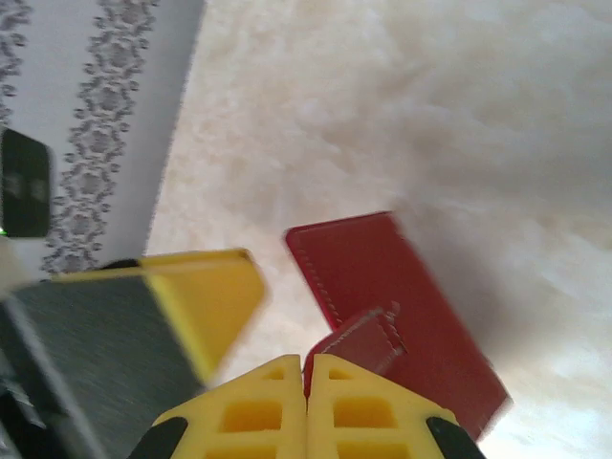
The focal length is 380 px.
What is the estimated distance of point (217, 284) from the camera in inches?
4.44

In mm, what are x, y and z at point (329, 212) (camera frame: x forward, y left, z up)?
(316, -19, 17)

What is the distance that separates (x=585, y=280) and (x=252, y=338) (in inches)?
10.62

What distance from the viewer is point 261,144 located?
386mm

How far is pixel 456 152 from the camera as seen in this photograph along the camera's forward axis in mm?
248

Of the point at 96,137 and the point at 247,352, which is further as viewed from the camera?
the point at 96,137

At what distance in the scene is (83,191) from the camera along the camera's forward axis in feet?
1.694

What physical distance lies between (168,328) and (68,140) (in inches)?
19.65

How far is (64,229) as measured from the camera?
1.675ft

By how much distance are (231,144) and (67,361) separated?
1.162 feet

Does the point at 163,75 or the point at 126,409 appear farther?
the point at 163,75

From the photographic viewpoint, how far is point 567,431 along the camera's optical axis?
0.192 metres

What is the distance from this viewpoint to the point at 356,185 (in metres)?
0.300

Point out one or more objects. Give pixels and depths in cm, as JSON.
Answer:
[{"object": "card holder", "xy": [382, 277], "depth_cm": 16.2}]

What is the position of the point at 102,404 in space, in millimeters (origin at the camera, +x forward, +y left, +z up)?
(96, 52, -44)

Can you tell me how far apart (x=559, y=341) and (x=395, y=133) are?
171 mm

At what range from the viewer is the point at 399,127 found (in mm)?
280

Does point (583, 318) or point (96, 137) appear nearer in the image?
point (583, 318)
